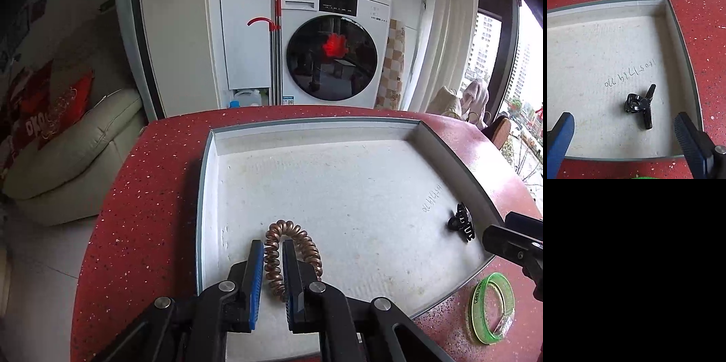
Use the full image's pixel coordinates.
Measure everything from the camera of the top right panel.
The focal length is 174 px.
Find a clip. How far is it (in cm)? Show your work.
Pixel: (641, 104)
Edges: (624, 104), (650, 107)
Apparent span = √((650 - 624)² + (107 - 104)²) = 26 px
True span ≈ 2.5 cm
Depth = focal length × true span / apparent span = 174 × 2.5 / 26 = 16.7 cm
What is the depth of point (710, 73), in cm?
18.6
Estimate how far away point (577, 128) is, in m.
0.17
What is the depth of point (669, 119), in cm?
15.9
